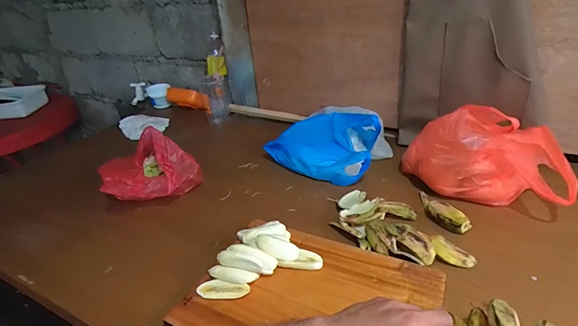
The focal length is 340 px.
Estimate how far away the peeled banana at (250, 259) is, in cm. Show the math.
Opposite edges: (218, 253), (277, 266)
Actual size ≈ 9.7 cm
Apparent size = √((277 − 218)² + (266 − 253)²) = 60 px
Distance = focal length × actual size ÷ apparent size = 340 × 9.7 ÷ 60 = 55.0 cm
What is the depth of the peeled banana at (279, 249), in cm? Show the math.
Opposite edges: (255, 238), (298, 256)
Actual size ≈ 7.8 cm
Apparent size = √((298 − 255)² + (256 − 238)²) = 47 px
Distance = focal length × actual size ÷ apparent size = 340 × 7.8 ÷ 47 = 56.4 cm
